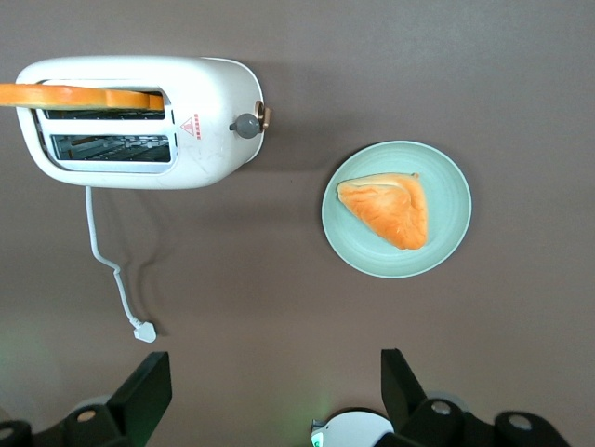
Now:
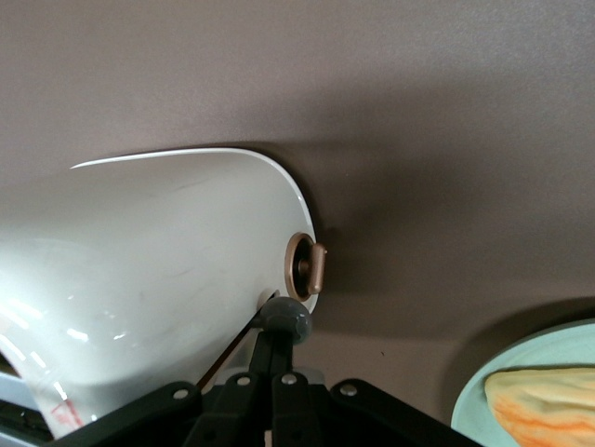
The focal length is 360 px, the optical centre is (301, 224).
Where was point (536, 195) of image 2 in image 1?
[359, 95]
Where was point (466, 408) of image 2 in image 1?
[328, 203]
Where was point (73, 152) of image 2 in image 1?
[112, 53]
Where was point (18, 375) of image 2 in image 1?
[161, 118]
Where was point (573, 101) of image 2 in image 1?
[371, 57]
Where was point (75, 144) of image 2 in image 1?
[115, 49]
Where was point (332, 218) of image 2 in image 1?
[272, 103]
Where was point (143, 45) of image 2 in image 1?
out of view
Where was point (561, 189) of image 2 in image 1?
[367, 93]
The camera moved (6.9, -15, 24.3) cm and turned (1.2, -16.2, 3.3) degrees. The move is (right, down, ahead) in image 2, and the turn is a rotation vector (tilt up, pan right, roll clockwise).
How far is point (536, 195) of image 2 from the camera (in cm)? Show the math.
Same point in image 1: (359, 95)
Lens distortion: small
Without the rotation = (359, 95) rotated by (-1.2, 16.2, -3.3) degrees = (462, 86)
Parallax in y = 86 - 195 = -109 px
Pixels from centre = 86 - 224 = -138 px
Depth = (focal length × move down - pixels from centre × move ahead) / parallax = (360 × (-15) - (-138) × 24.3) / (-109) = (-5400 - (-3353.4)) / (-109) = -2046.6 / (-109) = 18.8 cm
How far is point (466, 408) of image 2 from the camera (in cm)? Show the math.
Same point in image 1: (328, 203)
Lens distortion: small
Without the rotation = (328, 203) rotated by (-1.2, 16.2, -3.3) degrees = (434, 205)
Parallax in y = 205 - 408 = -203 px
Pixels from centre = 205 - 224 = -19 px
Depth = (focal length × move down - pixels from centre × move ahead) / parallax = (360 × (-15) - (-19) × 24.3) / (-203) = (-5400 - (-461.7)) / (-203) = -4938.3 / (-203) = 24.3 cm
